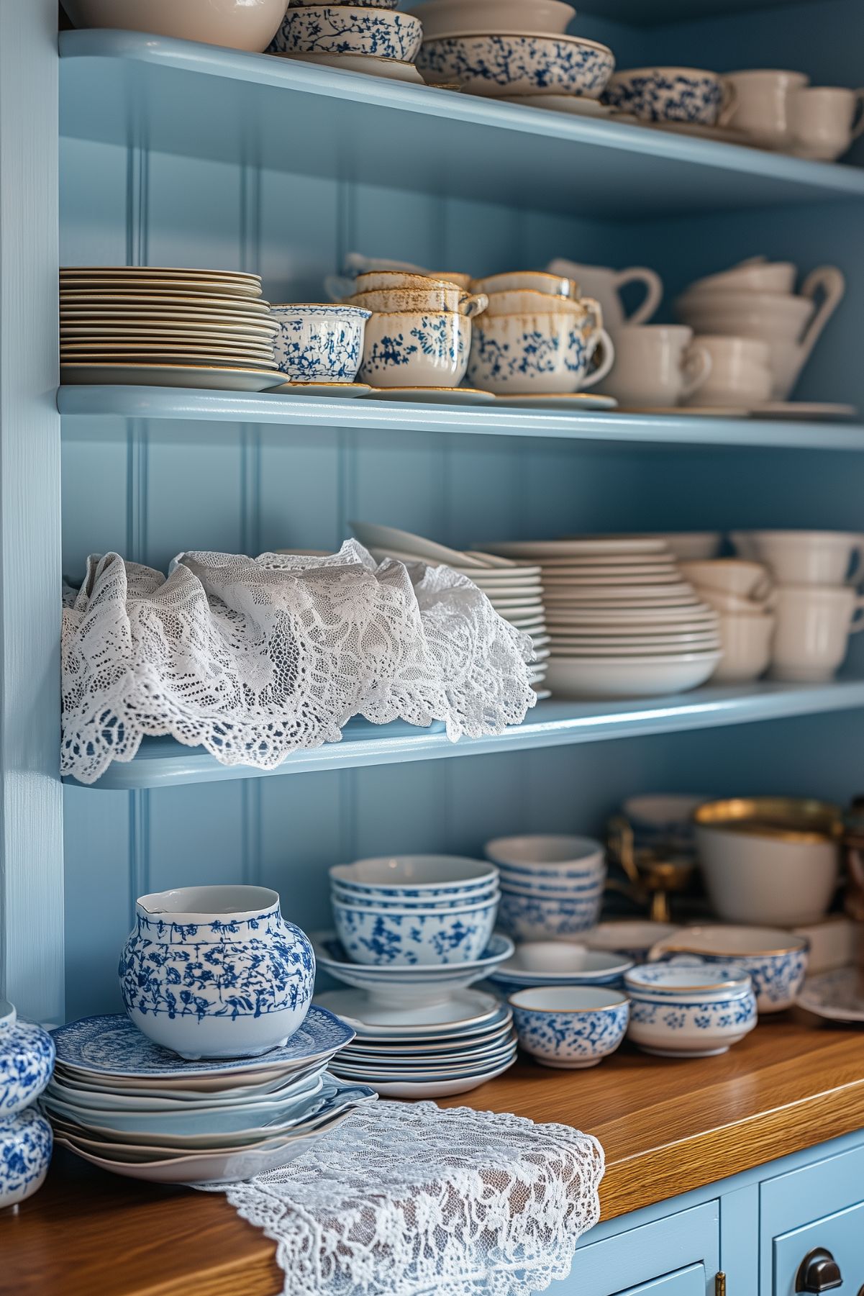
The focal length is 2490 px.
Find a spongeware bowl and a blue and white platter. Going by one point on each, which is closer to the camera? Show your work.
Spongeware bowl: pixel (519, 65), depth ≈ 222.3 cm
Blue and white platter: pixel (153, 1061), depth ≈ 192.8 cm
Compare the depths: 192.8 < 222.3
Closer: blue and white platter
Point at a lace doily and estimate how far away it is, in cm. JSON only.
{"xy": [279, 653], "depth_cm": 194.5}
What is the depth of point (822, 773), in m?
2.65
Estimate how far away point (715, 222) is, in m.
2.69
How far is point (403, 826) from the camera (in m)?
2.51
